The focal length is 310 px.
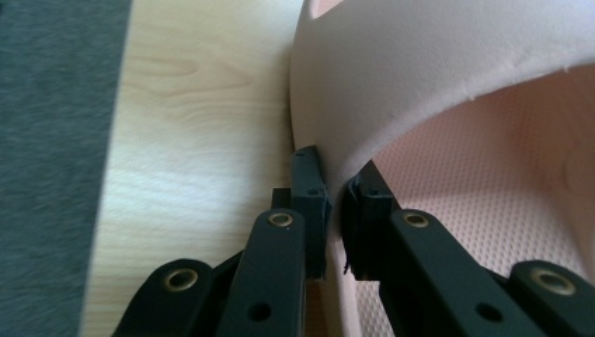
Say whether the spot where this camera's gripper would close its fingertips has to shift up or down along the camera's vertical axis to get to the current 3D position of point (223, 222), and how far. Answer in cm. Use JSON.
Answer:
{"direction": "down", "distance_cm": 2.0}

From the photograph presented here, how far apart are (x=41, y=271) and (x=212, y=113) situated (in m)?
0.730

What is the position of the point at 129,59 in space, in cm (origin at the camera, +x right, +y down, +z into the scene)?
(-7.2, -4.7, 12.9)

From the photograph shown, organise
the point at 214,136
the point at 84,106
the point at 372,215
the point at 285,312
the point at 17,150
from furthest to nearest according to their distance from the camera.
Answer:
the point at 84,106
the point at 17,150
the point at 214,136
the point at 372,215
the point at 285,312

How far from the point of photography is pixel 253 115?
0.144 metres

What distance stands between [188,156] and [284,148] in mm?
43

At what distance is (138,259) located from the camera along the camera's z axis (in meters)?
0.111

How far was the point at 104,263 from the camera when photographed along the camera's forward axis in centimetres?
10.7

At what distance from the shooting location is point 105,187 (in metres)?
0.114

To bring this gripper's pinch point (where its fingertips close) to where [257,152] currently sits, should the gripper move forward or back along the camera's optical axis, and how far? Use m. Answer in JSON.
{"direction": "forward", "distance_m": 0.028}

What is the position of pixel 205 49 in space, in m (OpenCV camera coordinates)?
(-0.044, -0.056, 0.144)

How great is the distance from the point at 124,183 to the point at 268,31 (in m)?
0.103

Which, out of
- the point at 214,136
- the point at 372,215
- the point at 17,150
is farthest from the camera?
the point at 17,150

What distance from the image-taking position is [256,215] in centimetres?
13.1

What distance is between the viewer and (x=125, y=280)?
0.108 m

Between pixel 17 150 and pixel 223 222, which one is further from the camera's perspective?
pixel 17 150

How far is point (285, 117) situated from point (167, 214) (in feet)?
0.229

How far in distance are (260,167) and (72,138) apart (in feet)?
2.523

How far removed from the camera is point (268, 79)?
15.2 centimetres

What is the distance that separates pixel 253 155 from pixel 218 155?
16 mm

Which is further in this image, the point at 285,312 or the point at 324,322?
the point at 324,322

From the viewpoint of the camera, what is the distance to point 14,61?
0.710 m

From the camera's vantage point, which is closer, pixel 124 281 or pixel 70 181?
pixel 124 281

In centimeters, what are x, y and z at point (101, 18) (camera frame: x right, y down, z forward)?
(-52.5, -40.1, 80.9)

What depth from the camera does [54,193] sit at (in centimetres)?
66.9

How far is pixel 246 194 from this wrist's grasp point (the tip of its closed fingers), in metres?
0.039

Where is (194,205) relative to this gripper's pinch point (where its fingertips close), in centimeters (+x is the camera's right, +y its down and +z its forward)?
(-5.2, 1.3, 1.2)
